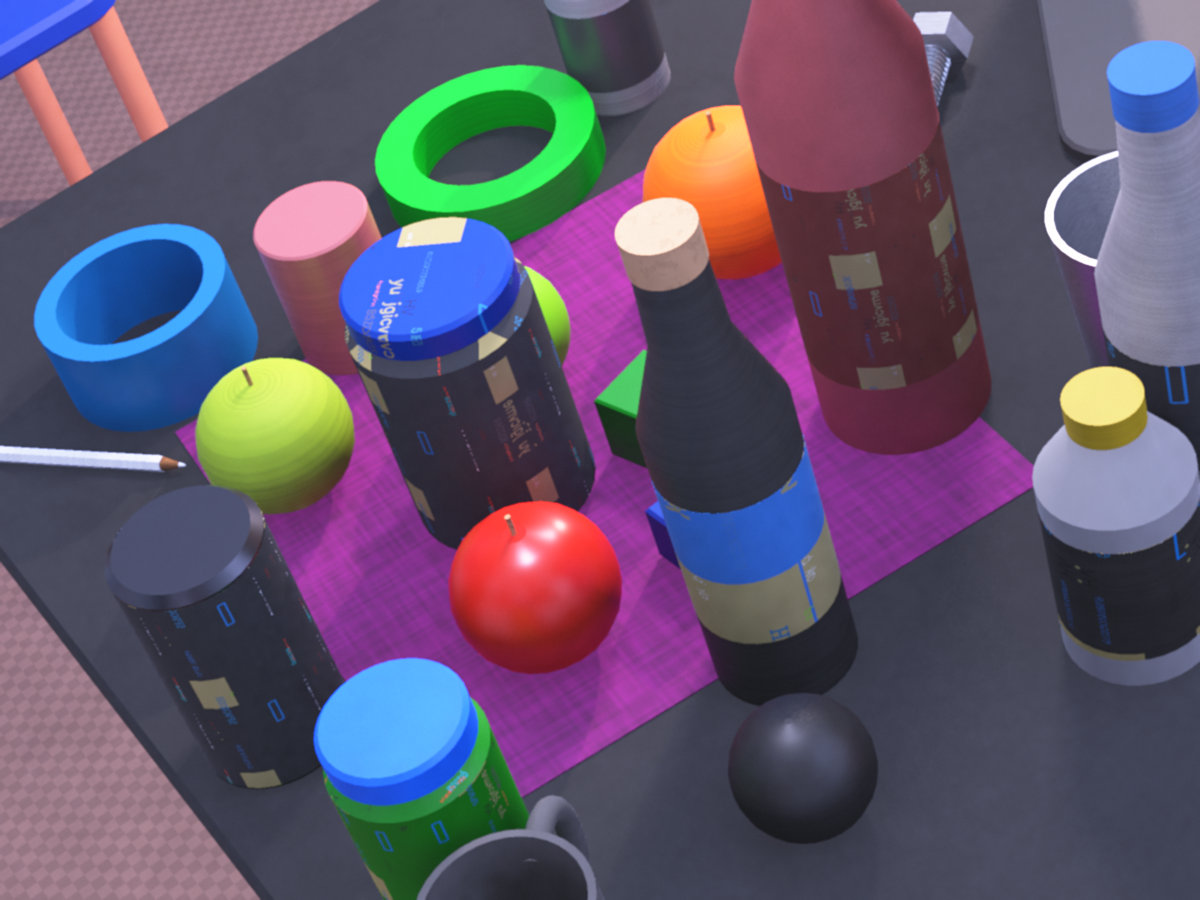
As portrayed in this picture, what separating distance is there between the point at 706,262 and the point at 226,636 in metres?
0.251

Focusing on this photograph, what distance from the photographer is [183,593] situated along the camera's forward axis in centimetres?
101.0

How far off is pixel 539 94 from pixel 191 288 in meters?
0.203

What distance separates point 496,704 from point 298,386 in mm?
181

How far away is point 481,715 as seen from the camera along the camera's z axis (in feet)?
3.108

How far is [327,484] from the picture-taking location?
118.4 cm

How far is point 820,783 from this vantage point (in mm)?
967

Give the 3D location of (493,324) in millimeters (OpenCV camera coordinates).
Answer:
(-44, -51, 1074)

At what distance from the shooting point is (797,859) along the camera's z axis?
1001 mm

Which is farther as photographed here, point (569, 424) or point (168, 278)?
point (168, 278)

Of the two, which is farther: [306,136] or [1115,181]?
[306,136]

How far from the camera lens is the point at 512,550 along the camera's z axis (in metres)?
1.061

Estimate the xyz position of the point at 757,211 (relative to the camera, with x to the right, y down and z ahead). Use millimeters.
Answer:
(72, -108, 1194)

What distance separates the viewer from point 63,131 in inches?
110.65

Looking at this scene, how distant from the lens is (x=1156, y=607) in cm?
98.8

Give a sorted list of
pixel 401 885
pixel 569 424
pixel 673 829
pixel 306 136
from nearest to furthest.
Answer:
pixel 401 885 → pixel 673 829 → pixel 569 424 → pixel 306 136

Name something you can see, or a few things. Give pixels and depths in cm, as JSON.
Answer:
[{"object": "jar", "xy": [413, 771], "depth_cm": 91.2}, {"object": "bottle", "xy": [732, 473], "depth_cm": 96.2}]

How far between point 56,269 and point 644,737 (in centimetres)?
49.4
